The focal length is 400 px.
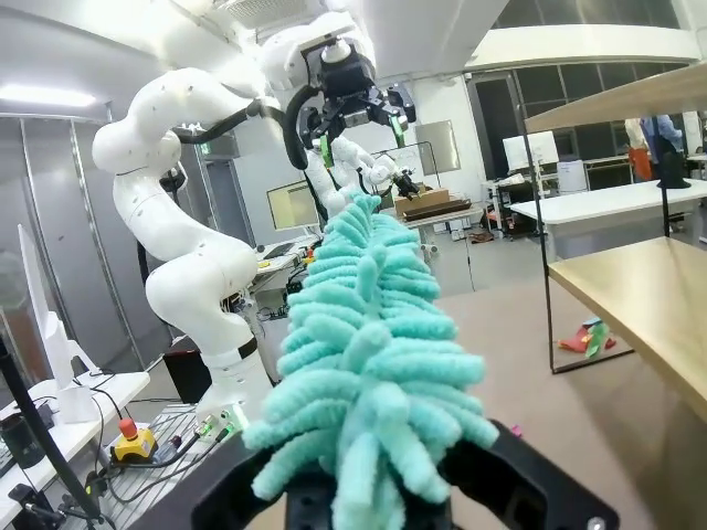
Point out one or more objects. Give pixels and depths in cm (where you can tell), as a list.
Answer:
- duster (365,366)
- shelf (652,287): 31.4 cm

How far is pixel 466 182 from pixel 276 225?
12.384 ft

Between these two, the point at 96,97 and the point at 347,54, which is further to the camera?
the point at 96,97

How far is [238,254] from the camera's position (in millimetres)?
770

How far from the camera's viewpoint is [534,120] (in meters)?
0.394

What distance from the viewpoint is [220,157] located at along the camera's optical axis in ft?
16.679

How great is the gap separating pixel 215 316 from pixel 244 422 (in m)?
0.227

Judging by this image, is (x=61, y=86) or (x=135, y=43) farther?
(x=61, y=86)

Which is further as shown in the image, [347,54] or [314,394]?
[347,54]

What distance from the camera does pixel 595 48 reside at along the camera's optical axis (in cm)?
452.3

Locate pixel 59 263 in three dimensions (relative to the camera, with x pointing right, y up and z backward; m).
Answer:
(-2.491, 0.110, -2.727)

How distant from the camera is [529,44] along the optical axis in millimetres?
4790

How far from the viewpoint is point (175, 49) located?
2687mm

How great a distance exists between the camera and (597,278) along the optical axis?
1.238 ft

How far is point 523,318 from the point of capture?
2.292 ft

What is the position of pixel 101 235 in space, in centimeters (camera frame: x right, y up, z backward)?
(-238.2, 38.3, -323.1)

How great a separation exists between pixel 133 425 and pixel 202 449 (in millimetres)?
176

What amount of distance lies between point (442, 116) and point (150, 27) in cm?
451.1
